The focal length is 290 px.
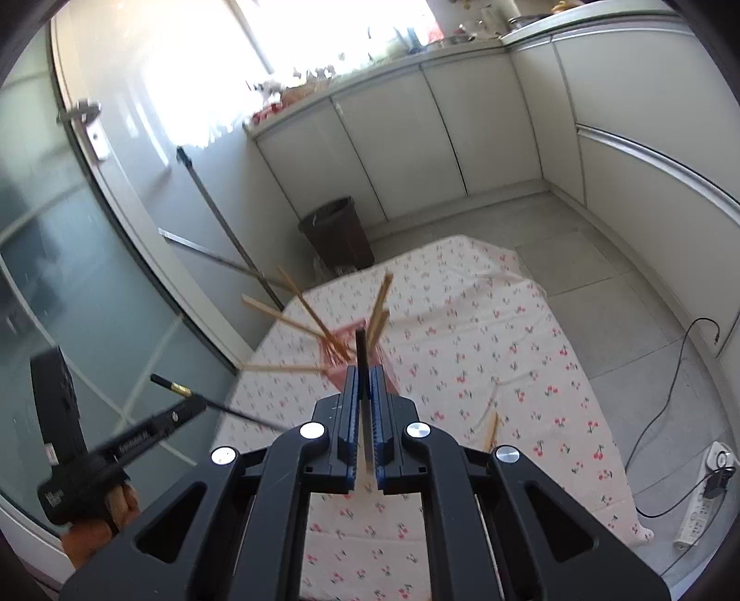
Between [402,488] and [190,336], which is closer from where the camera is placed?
[402,488]

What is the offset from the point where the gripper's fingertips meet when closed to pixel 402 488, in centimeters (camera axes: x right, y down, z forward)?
(0.9, 1.1, -6.6)

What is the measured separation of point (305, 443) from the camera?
68 millimetres

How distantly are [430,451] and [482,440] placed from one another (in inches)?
11.13

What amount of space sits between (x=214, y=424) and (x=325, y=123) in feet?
3.85

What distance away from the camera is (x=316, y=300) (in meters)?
0.68

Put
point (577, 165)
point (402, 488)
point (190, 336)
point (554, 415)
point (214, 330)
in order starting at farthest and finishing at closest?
point (577, 165)
point (214, 330)
point (190, 336)
point (554, 415)
point (402, 488)

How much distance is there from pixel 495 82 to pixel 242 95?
1.20 metres

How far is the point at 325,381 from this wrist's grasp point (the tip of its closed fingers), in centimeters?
36.3

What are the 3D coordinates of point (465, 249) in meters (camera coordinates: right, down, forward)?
(0.215, -0.120, 0.578)

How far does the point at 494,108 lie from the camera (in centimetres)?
90.8

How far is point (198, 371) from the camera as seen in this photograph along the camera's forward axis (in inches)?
20.73

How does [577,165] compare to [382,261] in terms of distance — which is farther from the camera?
[382,261]

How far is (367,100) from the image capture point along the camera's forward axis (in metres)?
0.96

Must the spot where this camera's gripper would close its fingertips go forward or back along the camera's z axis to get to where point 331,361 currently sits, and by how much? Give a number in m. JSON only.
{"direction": "forward", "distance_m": 0.236}

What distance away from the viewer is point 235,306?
2.646 ft

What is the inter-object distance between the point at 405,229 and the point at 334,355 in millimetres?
1108

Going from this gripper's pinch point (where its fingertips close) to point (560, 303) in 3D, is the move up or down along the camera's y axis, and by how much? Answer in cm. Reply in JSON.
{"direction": "up", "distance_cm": 4.4}

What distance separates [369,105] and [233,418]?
119.6 cm

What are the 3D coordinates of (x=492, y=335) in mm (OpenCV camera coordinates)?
(192, 45, 398)

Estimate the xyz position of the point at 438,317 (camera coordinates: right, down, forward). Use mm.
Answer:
(123, 20, 469)

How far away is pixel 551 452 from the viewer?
0.24 meters

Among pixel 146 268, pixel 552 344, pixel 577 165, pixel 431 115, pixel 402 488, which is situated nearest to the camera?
pixel 402 488

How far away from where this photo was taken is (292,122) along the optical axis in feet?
3.42

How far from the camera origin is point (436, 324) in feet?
1.52

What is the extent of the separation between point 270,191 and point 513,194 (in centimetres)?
114.0

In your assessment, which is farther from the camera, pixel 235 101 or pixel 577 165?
pixel 235 101
